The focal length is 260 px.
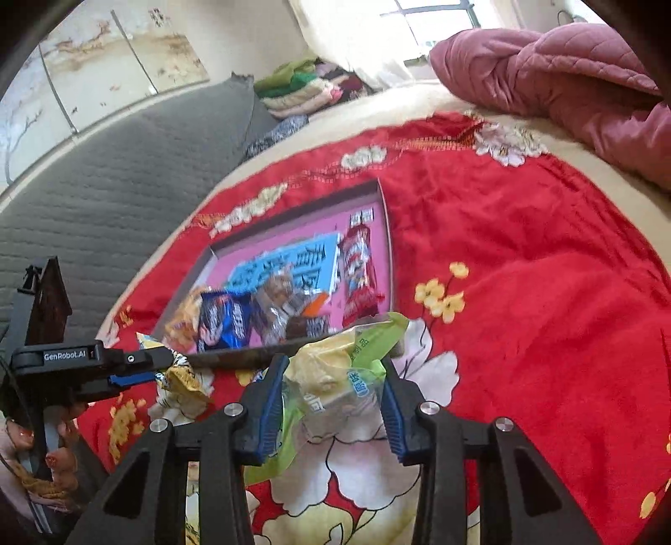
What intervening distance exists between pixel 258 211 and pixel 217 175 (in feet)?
2.542

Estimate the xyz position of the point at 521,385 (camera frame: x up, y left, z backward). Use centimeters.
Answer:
(-5.0, -10.3, -10.6)

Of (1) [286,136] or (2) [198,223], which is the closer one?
(2) [198,223]

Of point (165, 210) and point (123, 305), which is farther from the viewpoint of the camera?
point (165, 210)

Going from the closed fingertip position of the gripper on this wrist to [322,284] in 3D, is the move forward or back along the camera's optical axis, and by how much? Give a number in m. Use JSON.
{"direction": "forward", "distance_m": 0.116}

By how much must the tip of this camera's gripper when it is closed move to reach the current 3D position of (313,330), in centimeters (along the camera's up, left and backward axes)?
(1.2, 1.4, -4.3)

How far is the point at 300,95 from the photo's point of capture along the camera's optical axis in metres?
1.408

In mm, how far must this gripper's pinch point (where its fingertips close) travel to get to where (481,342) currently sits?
90

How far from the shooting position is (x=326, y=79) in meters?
1.540

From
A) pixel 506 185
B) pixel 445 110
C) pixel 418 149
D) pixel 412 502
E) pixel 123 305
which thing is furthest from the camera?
pixel 445 110

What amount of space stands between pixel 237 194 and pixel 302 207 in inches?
15.27

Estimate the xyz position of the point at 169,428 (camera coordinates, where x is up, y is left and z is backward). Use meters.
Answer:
(-0.044, 0.053, -0.063)

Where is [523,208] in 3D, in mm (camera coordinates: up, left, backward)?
(85, -189, -194)

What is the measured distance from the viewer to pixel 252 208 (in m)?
0.497

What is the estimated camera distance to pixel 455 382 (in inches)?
5.01

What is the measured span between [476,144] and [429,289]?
0.308 m

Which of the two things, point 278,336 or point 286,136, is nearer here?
point 278,336

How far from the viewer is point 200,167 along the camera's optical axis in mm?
940

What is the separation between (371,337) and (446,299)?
0.097 meters

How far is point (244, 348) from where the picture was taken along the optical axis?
0.597 feet

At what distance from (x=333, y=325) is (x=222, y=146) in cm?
128.2

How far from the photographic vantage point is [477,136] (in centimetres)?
30.9

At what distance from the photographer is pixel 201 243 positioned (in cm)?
50.8

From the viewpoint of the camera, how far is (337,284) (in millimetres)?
236

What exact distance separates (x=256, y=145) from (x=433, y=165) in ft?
3.744

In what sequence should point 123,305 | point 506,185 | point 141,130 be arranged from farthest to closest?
point 141,130 > point 123,305 > point 506,185

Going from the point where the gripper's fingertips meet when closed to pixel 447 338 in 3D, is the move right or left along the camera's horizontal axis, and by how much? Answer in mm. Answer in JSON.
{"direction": "right", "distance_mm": 73}
